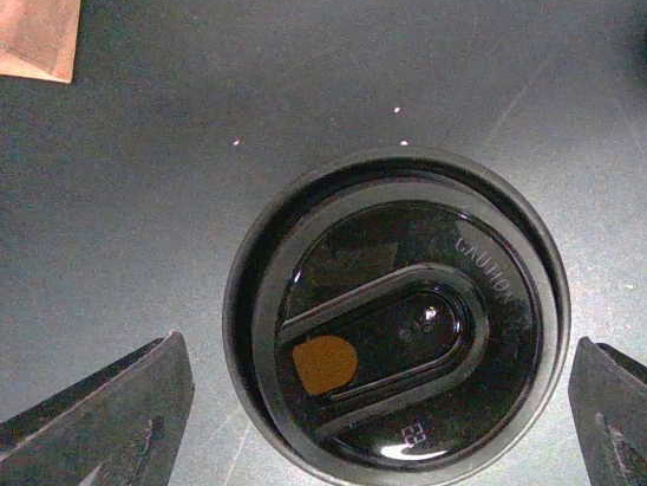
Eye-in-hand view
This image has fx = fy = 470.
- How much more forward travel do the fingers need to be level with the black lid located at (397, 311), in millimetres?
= 15
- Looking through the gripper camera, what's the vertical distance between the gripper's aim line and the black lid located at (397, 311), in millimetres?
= 2 up
